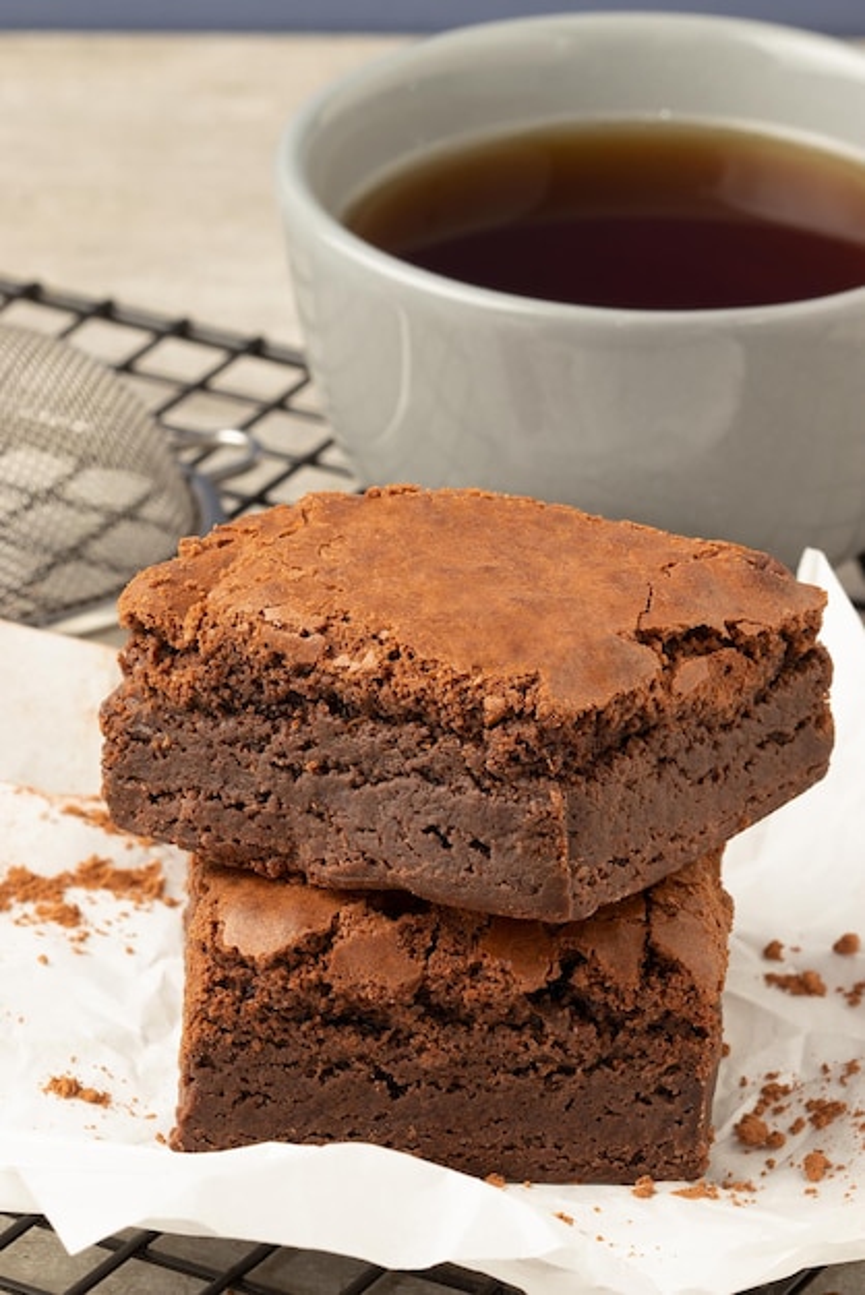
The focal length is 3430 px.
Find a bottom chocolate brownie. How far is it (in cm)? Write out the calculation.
Pixel: (458, 1029)
Edge pixels: (185, 1012), (719, 1041)
Apparent size = √((719 − 185)² + (1041 − 1012)²) = 535 px
Physical size ≈ 6.1 cm
Distance = focal length × physical size / apparent size = 3430 × 6.1 / 535 = 39.1 cm
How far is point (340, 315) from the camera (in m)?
0.484
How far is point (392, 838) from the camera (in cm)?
37.9
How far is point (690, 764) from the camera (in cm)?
38.4
